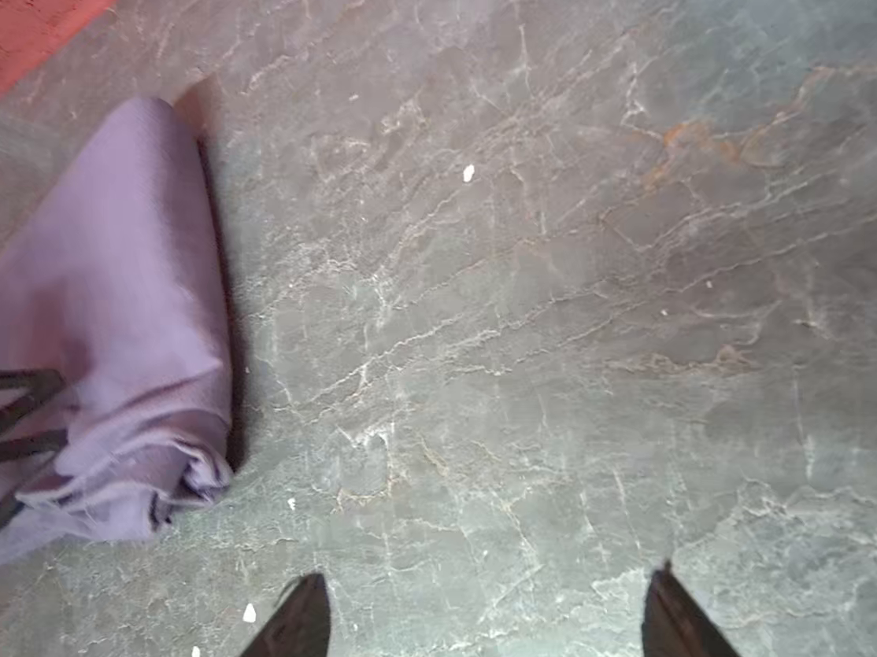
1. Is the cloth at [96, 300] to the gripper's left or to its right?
left
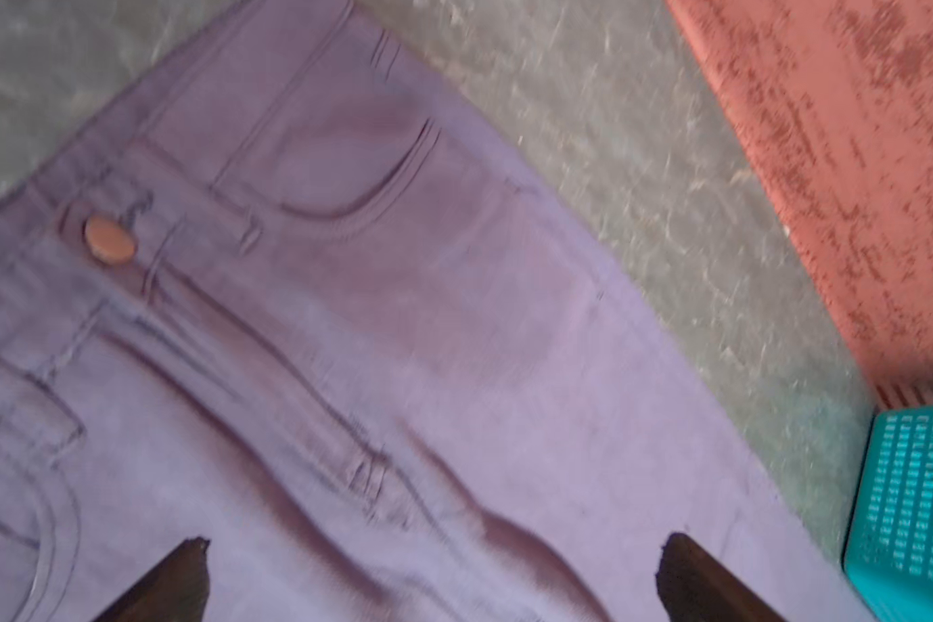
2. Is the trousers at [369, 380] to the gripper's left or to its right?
left
